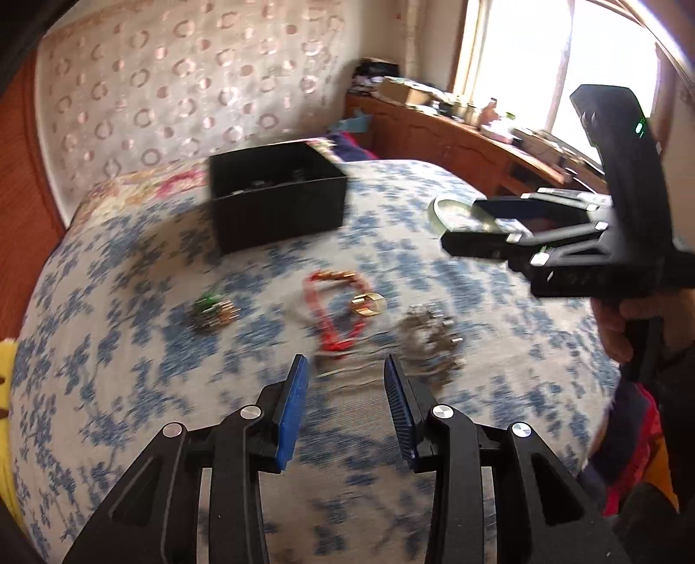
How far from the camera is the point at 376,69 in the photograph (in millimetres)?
1516

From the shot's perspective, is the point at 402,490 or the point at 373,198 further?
the point at 373,198

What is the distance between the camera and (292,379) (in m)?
0.096

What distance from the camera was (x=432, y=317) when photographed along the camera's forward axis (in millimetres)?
199

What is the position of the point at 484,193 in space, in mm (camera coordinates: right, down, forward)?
(727, -541, 1207)

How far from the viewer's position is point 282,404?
0.266 ft

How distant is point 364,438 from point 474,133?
1.491 meters

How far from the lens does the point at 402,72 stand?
5.004 feet

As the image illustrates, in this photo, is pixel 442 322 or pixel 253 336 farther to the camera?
pixel 442 322

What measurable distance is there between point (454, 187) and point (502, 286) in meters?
0.229

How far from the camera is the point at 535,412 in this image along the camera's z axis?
5.83 inches

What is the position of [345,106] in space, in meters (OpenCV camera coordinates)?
(-0.018, -1.609, 1.869)

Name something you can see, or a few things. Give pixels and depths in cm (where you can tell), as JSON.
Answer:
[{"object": "black box", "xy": [278, 199], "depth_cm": 20.7}, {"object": "pale green bangle", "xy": [451, 212]}, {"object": "bed", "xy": [130, 355], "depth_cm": 14.4}, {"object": "red cord bracelet", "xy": [334, 308]}, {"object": "gold ring", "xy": [369, 303]}, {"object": "small green-and-gold trinket", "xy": [213, 308], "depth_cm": 17.5}]

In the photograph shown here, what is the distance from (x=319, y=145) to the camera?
1257 millimetres

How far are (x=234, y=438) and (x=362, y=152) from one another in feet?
4.526

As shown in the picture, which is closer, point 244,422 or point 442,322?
point 244,422

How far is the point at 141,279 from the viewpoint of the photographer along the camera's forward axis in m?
0.192

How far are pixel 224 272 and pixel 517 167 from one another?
1369mm
